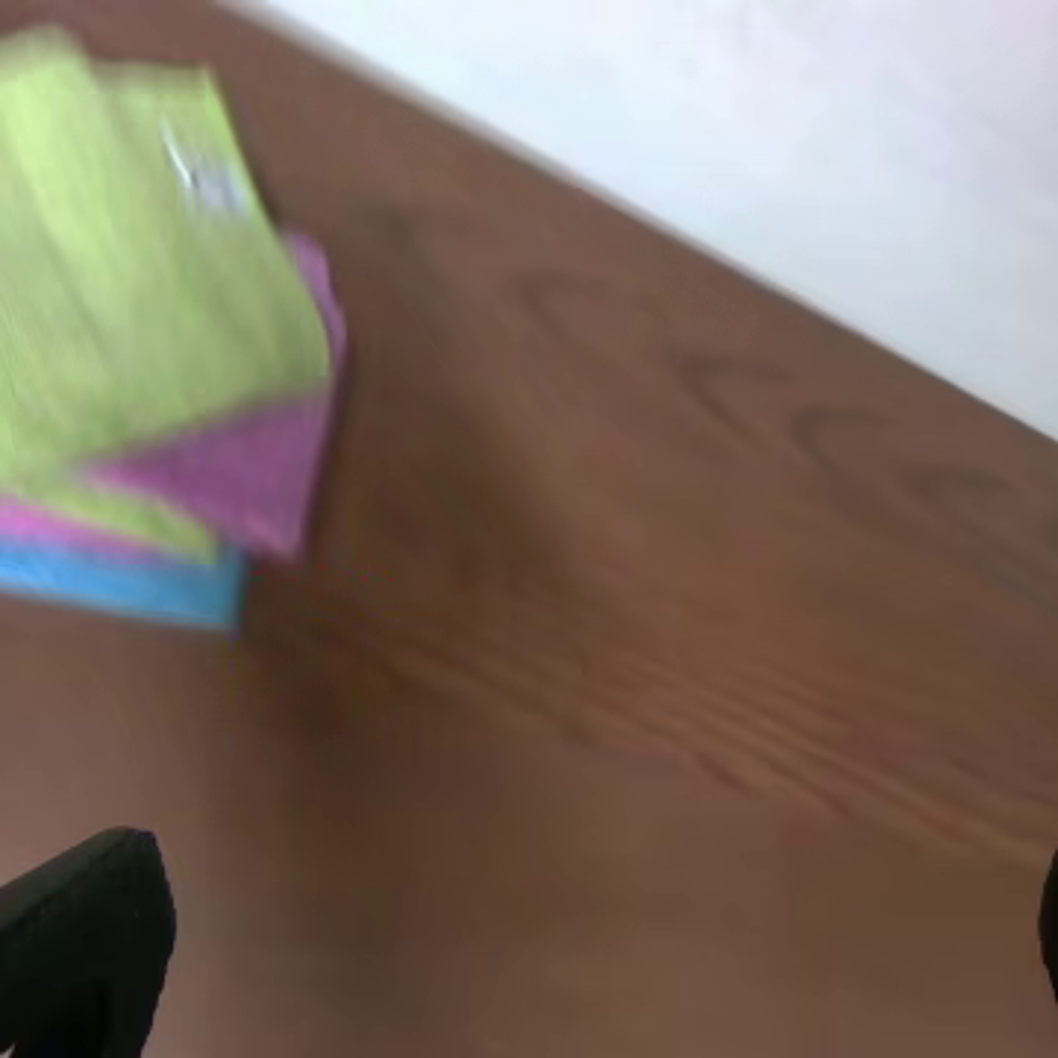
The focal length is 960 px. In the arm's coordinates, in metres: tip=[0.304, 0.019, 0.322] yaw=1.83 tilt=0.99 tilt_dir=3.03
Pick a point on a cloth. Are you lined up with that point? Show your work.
Cloth: pixel (180, 592)
Where the gripper would land if lowered vertically: (158, 941)
Error right in the image ~ -0.017 m (measured parallel to the ground, though from here the point appears right of the landing spot)
Error up in the image ~ 0.135 m
Image right, in the arm's axes = (cos(yaw), sin(yaw)) = (cos(1.83), sin(1.83)) = (-0.256, 0.967)
Image up, in the arm's axes = (-sin(yaw), cos(yaw)) = (-0.967, -0.256)
Move = error right * image right + error up * image up = -0.017 * (-0.256, 0.967) + 0.135 * (-0.967, -0.256) = (-0.126, -0.051) m
Target = tip + move = (0.304, 0.019) + (-0.126, -0.051) = (0.178, -0.032) m
Distance to move = sqrt((-0.126)**2 + (-0.051)**2) = 0.136 m
Lined up (within 0.02 m)? 0.136 >= 0.02, so no
